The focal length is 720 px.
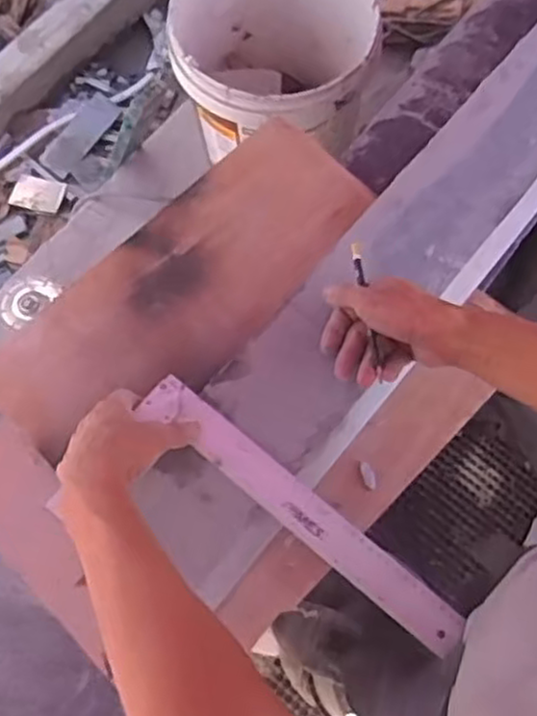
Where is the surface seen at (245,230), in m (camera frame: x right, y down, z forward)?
(-0.024, -0.137, 0.784)

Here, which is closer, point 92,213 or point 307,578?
point 307,578

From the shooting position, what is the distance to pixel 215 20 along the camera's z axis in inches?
48.42

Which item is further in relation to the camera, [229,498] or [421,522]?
[421,522]

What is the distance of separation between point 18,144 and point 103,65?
1.371 ft

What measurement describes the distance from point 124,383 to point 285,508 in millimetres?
217

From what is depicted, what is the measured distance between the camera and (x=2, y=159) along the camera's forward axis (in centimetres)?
229.0

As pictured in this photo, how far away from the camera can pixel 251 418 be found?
69.6cm

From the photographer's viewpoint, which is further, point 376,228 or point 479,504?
point 479,504

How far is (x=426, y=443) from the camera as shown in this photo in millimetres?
717

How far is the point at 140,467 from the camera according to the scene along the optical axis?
590 millimetres

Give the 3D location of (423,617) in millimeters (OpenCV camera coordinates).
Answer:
(139, 232, 638)

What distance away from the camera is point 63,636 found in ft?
2.20

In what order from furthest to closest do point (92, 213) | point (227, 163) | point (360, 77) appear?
point (92, 213), point (360, 77), point (227, 163)

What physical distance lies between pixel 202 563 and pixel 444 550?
4.436 ft

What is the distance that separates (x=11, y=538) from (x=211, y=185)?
42.4 centimetres

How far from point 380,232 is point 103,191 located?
73.7 centimetres

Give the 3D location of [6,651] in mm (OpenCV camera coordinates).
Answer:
(-241, 270, 665)

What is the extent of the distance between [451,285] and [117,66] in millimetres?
2075

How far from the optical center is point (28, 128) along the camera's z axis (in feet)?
7.70

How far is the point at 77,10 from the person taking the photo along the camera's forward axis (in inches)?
91.45

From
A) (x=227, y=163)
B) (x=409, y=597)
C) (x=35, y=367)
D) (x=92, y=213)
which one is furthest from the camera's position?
(x=92, y=213)

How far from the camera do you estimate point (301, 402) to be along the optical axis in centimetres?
70.6
